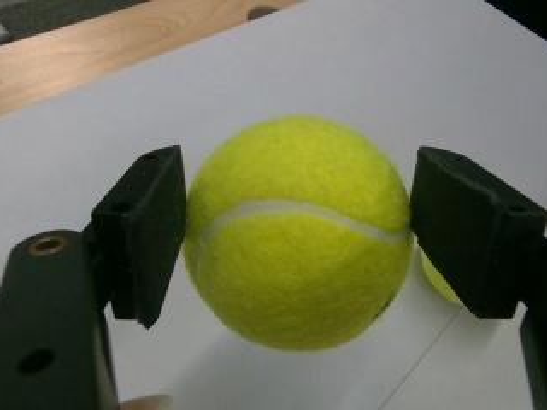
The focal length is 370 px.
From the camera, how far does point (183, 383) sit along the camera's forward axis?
0.19m

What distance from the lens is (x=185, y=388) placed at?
0.19 meters

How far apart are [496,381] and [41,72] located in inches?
16.08

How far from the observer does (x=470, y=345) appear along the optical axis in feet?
0.74

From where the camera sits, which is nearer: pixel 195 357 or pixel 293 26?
pixel 195 357

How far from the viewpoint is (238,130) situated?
0.29m

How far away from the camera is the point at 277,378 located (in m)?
0.20

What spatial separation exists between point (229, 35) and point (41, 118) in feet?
0.59

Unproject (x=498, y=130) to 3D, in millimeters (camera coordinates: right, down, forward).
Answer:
(205, -68, 335)

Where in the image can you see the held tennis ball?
(299, 233)

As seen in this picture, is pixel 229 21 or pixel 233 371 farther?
pixel 229 21

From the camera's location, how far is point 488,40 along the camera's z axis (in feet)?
1.36

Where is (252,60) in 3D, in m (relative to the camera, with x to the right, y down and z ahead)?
(-0.019, -0.129, 0.332)

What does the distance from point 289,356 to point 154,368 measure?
0.07 meters

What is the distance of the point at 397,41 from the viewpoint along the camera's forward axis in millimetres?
384

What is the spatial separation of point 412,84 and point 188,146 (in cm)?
22.1

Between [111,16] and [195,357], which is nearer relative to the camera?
[195,357]

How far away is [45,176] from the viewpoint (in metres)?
0.24
